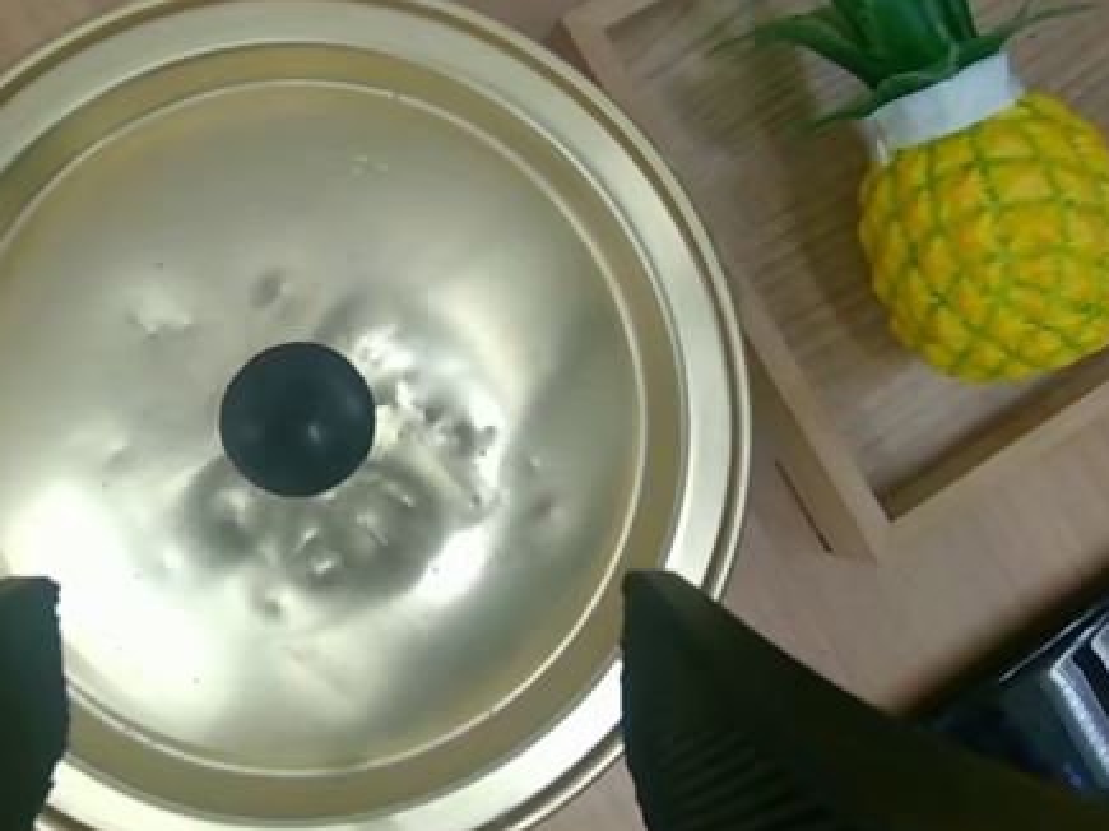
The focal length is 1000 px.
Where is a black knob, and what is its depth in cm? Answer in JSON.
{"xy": [294, 414], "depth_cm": 16.9}
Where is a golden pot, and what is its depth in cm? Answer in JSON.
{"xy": [345, 684], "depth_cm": 18.6}
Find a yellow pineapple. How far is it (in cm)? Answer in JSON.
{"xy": [1003, 225], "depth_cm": 21.7}
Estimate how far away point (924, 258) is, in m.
0.230
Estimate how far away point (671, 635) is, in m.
0.097
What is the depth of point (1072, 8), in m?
0.283
